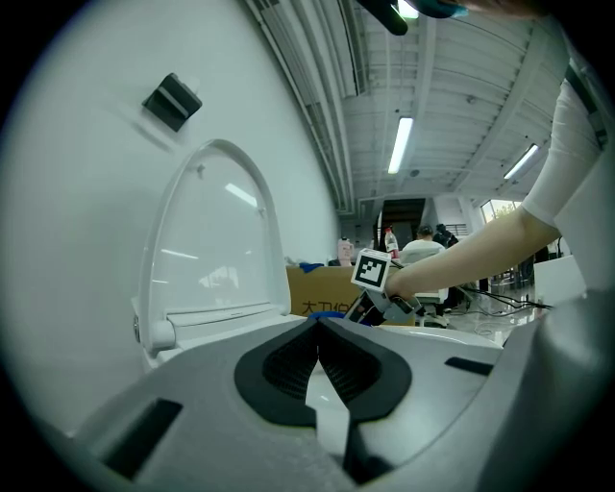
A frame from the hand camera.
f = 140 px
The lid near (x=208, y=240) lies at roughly 29 centimeters from the camera.
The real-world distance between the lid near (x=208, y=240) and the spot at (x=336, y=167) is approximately 263 centimeters.
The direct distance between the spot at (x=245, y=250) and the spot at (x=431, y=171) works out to 400 centimeters.
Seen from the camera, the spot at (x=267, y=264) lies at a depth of 48 centimeters.
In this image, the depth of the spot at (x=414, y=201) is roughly 349 centimeters.
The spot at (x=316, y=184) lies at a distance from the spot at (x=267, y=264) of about 187 centimeters.
